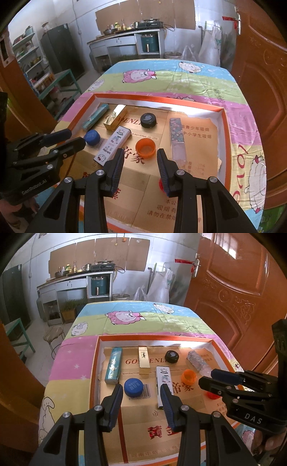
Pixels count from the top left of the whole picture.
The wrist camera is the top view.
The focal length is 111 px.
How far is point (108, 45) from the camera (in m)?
1.343
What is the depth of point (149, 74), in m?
0.343
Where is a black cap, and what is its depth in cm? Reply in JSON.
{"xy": [148, 120], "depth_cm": 20.1}
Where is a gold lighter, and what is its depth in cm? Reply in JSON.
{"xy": [116, 117], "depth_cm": 20.8}
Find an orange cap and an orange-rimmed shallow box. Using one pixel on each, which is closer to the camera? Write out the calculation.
Orange cap: at (145, 146), depth ~ 17.5 cm
Orange-rimmed shallow box: at (226, 129), depth ~ 14.5 cm
Comparison: 14.5 < 17.5
Closer: orange-rimmed shallow box
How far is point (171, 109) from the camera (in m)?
0.218
